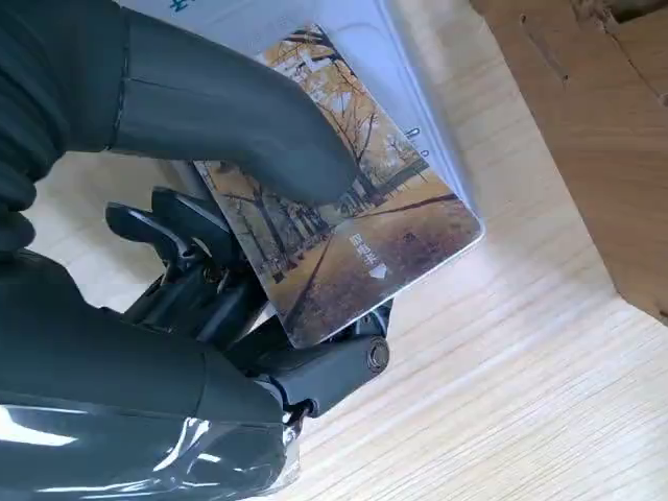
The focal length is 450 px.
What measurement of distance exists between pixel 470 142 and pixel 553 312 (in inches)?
3.56

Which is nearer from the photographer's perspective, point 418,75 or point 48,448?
point 48,448

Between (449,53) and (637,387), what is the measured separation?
0.631ft

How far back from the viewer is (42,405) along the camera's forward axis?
0.07m

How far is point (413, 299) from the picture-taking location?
0.655ft

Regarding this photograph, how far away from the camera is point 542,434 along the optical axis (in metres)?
0.23

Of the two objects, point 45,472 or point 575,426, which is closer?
point 45,472

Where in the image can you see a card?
[352, 223]

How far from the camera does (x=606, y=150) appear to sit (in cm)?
16.6

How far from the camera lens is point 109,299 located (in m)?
0.20

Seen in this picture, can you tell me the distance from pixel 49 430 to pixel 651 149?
175mm

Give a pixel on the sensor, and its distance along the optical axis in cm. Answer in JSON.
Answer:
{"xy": [377, 43], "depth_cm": 18.7}

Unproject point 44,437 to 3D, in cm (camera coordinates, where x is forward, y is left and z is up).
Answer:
(6.7, 4.2, -2.7)

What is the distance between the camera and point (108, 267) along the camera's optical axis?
201 millimetres

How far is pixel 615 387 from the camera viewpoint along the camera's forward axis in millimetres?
225

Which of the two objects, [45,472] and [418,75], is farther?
[418,75]

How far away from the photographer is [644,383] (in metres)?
0.23

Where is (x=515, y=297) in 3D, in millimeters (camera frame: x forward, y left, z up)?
(207, -84, -22)
